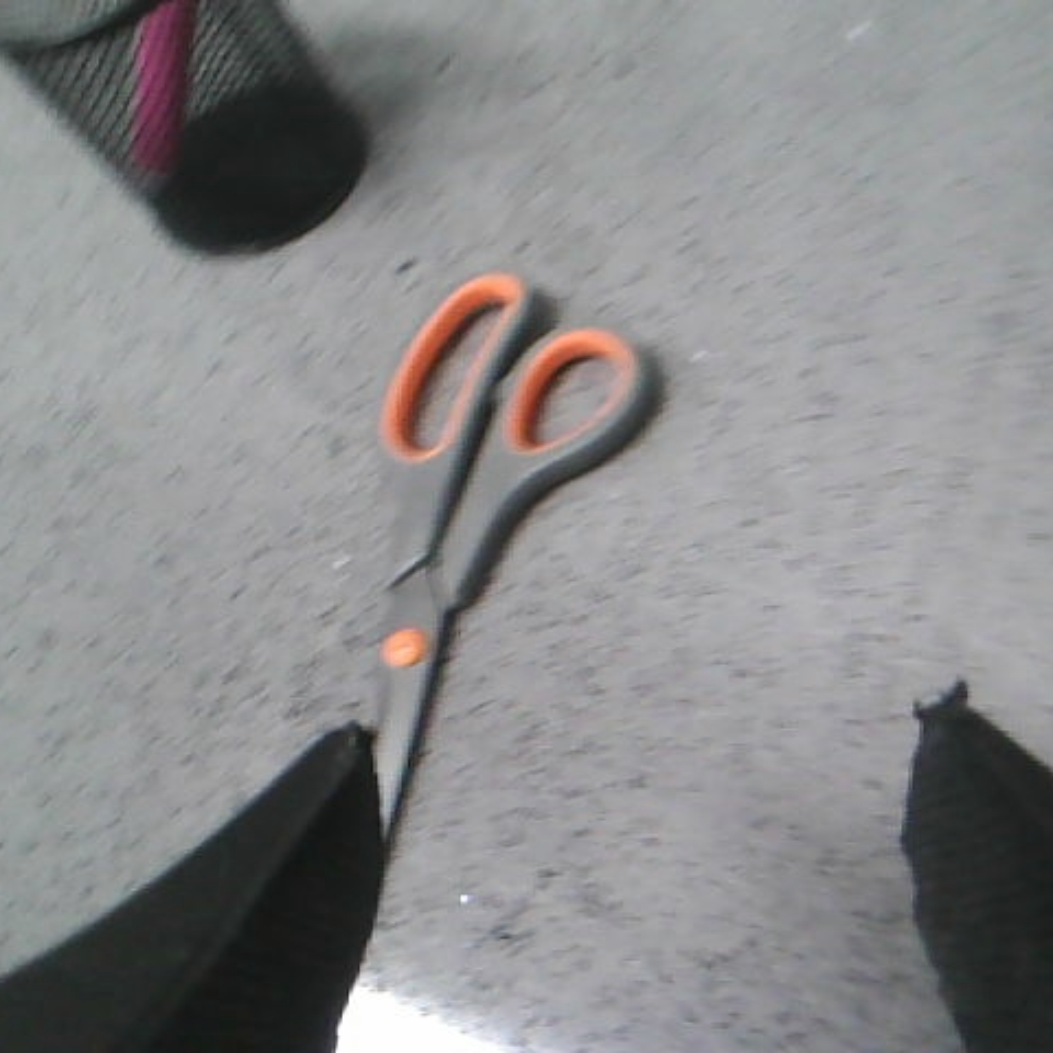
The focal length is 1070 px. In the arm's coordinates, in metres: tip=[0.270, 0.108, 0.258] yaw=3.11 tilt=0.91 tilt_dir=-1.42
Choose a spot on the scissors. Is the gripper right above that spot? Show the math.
Scissors: at (492, 466)
Where the gripper would land: (801, 964)
Error right in the picture: about -0.070 m
Error up in the picture: about 0.129 m
Picture right, in the arm's axes = (cos(yaw), sin(yaw)) = (cos(3.11), sin(3.11)) = (-1.000, 0.032)
Picture up, in the arm's axes = (-sin(yaw), cos(yaw)) = (-0.032, -1.000)
Move = error right * picture right + error up * picture up = -0.070 * (-1.000, 0.032) + 0.129 * (-0.032, -1.000) = (0.066, -0.131) m
Target = tip + move = (0.270, 0.108) + (0.066, -0.131) = (0.336, -0.023) m
Length of the move = sqrt(0.066^2 + (-0.131)^2) = 0.147 m
Lined up (within 0.02 m)? 0.147 >= 0.02, so no
